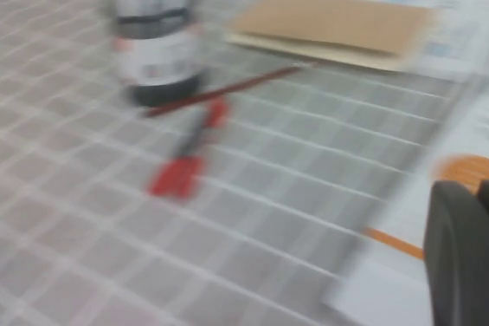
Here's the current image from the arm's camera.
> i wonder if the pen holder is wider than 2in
yes
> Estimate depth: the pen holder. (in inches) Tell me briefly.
Approximately 19.5in.
